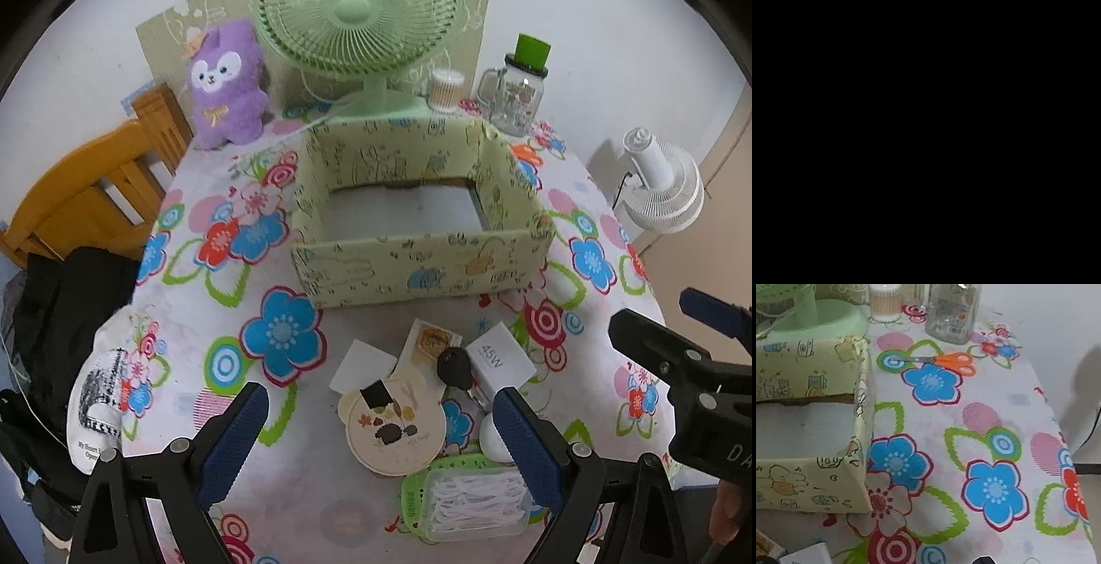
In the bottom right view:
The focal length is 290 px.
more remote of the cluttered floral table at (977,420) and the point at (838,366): The cluttered floral table at (977,420).
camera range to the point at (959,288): 39.5 centimetres.
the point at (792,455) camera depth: 29.5 centimetres.
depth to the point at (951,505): 29.2 centimetres.
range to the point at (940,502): 29.3 centimetres.
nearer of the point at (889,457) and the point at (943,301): The point at (889,457).
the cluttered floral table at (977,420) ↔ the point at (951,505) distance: 12.3 centimetres.
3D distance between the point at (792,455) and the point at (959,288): 32.5 centimetres.
